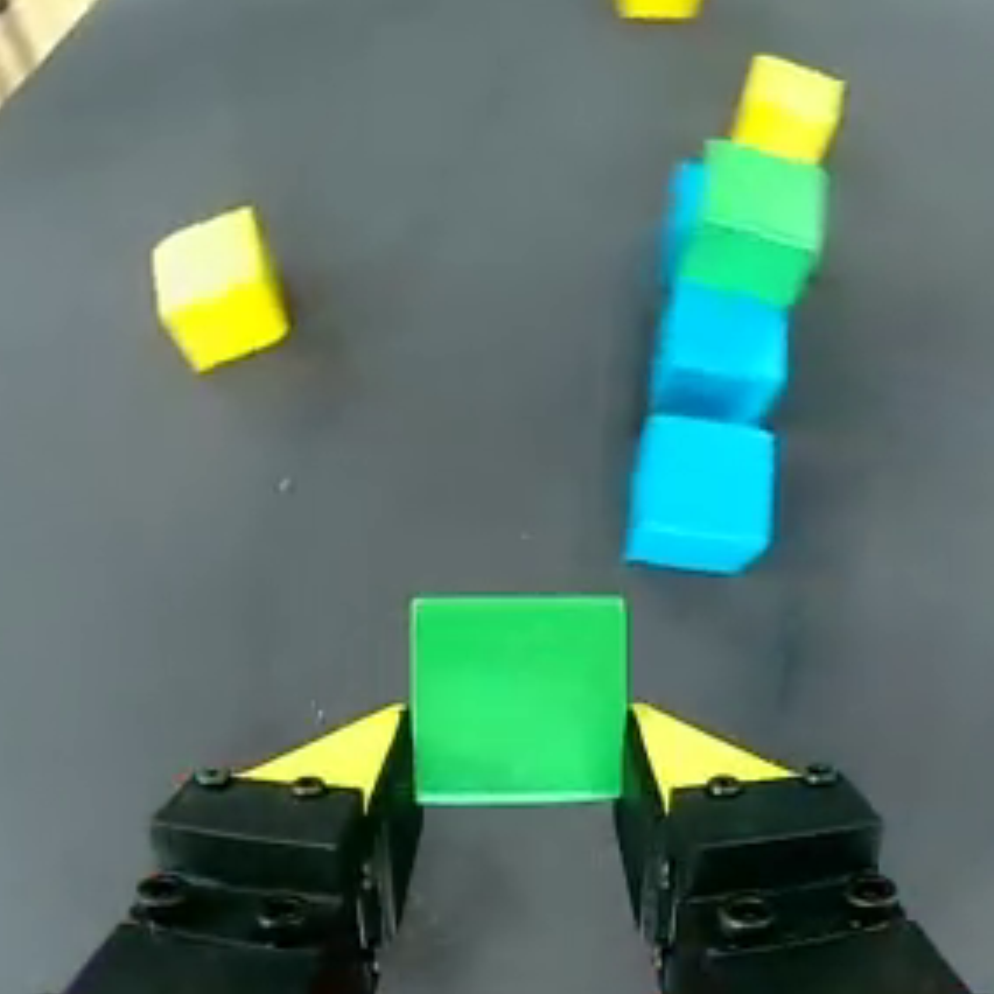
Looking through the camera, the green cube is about 98 millimetres away.
